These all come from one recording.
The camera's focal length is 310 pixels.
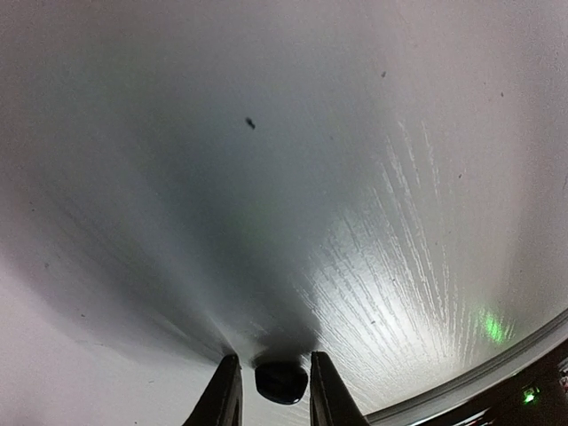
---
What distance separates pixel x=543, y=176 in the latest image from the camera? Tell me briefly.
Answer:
Looks like 2.5 in.
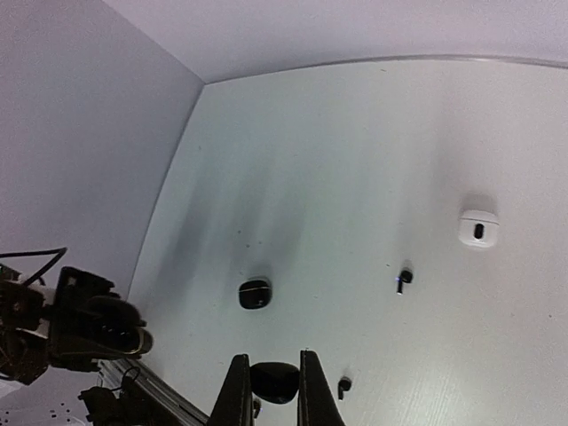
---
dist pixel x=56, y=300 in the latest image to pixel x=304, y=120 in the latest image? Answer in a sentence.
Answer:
I'd say 19.0 in.
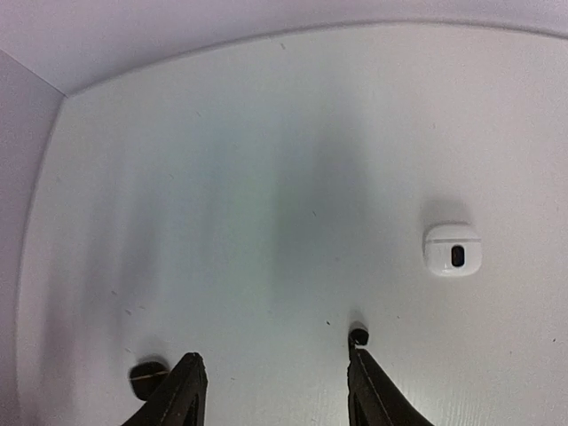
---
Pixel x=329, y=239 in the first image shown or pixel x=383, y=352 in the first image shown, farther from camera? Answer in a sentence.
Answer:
That's pixel x=383, y=352 in the first image shown.
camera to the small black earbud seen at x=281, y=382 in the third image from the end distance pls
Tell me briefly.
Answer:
Somewhere near 3.7 in.
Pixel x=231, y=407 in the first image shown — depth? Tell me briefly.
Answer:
2.9 in from the camera.
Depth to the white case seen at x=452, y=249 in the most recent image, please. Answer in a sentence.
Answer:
It's roughly 9.1 in from the lens.
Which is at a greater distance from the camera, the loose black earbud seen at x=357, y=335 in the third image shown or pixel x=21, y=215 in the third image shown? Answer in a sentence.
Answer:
I'd go with pixel x=21, y=215 in the third image shown.
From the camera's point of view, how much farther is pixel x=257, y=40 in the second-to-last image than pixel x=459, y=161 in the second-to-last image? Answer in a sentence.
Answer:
The gap is 7.6 in.
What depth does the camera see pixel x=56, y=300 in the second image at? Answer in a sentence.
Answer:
I'd estimate 9.2 in.
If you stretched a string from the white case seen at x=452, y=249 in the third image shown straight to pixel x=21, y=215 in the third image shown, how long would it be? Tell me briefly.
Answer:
Estimated: 26.5 in.
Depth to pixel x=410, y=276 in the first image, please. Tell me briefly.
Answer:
3.1 in.
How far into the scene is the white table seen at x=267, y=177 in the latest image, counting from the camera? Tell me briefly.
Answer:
Roughly 12.8 in from the viewpoint.
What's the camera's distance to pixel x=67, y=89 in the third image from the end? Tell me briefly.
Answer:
1.7 in from the camera.
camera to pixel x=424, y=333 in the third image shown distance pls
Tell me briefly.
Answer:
Around 9.5 in.
